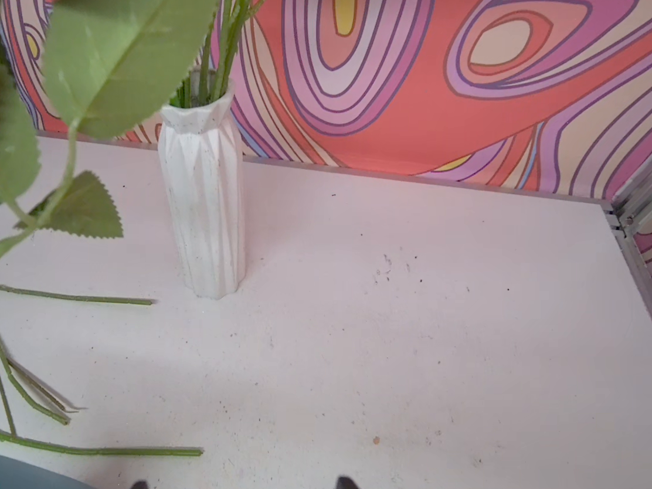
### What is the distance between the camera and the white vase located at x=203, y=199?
Depth: 37.1 cm.

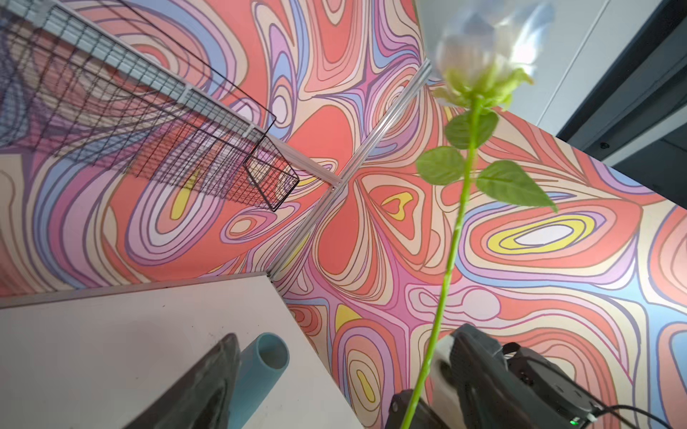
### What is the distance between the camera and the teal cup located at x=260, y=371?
Depth: 39.1 cm.

